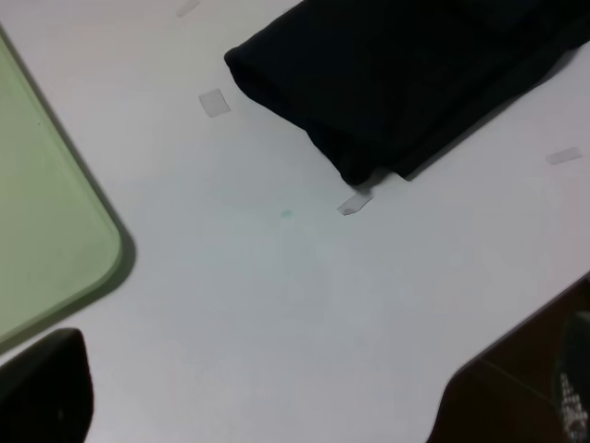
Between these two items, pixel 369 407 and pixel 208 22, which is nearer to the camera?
pixel 369 407

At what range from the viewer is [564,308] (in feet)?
1.241

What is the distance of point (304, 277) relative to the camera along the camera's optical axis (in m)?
0.396

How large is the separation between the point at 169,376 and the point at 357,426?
123 mm

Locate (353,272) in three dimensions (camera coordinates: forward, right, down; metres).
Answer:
(0.397, 0.041, 0.036)

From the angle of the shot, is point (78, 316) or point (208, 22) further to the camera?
point (208, 22)

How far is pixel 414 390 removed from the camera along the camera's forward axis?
354 mm

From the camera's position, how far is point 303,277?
0.396 metres

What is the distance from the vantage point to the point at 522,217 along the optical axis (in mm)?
415

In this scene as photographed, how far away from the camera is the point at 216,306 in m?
0.388

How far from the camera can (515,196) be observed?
425 millimetres

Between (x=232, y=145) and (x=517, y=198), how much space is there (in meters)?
0.225

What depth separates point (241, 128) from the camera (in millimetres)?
467

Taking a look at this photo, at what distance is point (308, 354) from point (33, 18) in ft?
1.405

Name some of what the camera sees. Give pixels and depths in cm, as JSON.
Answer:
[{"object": "black short sleeve", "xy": [406, 72], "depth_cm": 45.0}]

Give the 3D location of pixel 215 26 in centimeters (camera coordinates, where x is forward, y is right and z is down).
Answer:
(53.5, -7.5, -18.4)

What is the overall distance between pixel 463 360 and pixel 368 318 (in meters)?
0.065
